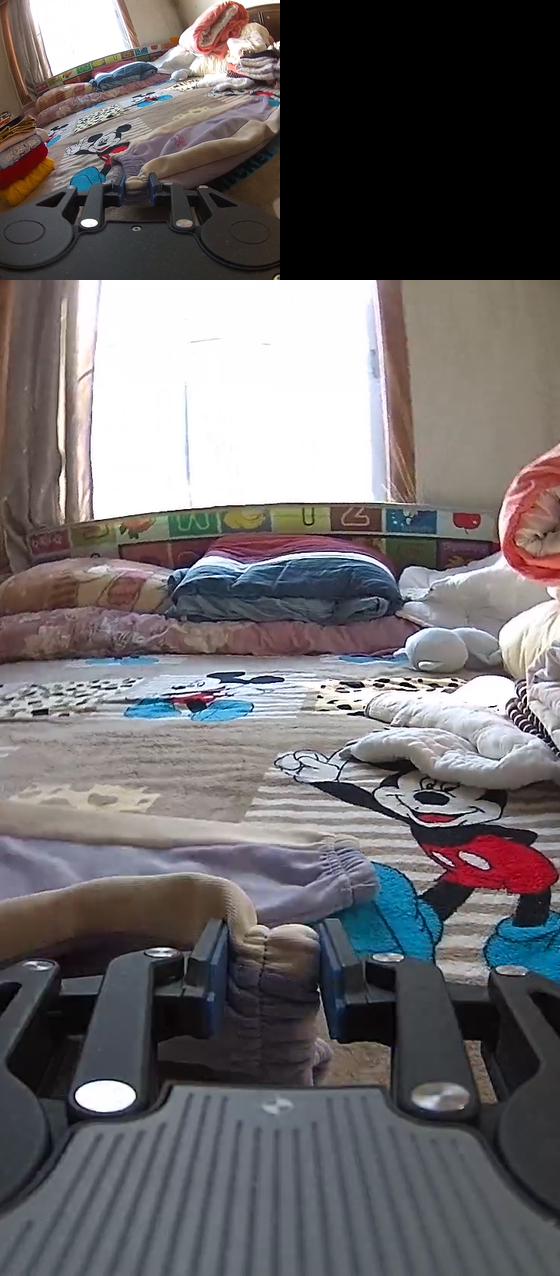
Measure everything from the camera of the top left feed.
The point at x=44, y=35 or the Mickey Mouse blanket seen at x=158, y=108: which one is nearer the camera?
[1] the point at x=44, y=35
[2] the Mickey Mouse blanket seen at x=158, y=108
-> [2] the Mickey Mouse blanket seen at x=158, y=108
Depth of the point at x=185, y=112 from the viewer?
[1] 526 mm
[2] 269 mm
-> [1] 526 mm
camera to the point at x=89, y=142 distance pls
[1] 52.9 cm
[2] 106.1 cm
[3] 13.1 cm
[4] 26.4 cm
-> [1] 52.9 cm
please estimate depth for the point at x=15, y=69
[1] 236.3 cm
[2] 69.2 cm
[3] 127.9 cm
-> [3] 127.9 cm
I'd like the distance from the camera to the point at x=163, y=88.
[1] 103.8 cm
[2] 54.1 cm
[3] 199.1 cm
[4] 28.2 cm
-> [1] 103.8 cm
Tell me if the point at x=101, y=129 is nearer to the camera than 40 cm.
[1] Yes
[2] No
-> [2] No
